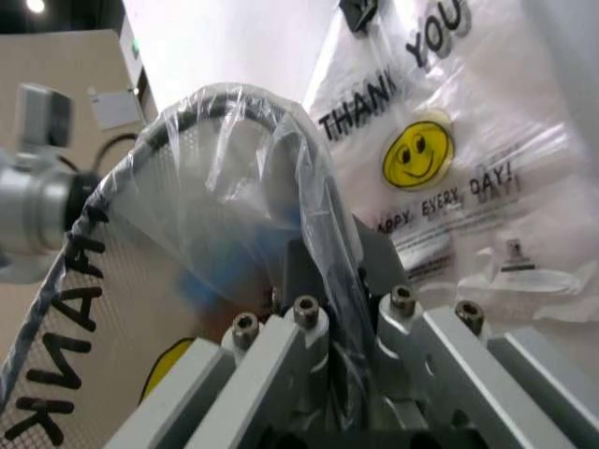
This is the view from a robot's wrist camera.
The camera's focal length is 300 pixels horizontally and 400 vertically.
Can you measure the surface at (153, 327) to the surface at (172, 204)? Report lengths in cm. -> The vector from the surface at (153, 327) to the surface at (172, 204) has a length of 7.2 centimetres.
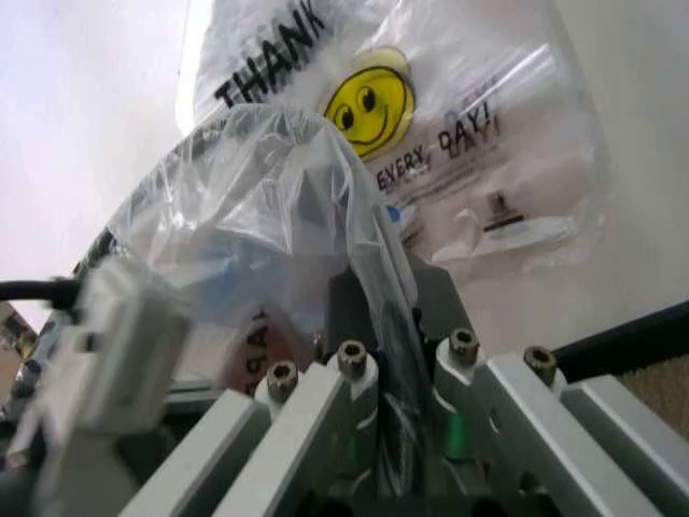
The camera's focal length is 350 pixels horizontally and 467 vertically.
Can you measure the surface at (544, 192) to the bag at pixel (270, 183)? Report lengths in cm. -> The vector from the surface at (544, 192) to the bag at pixel (270, 183) has a length of 24.3 centimetres.
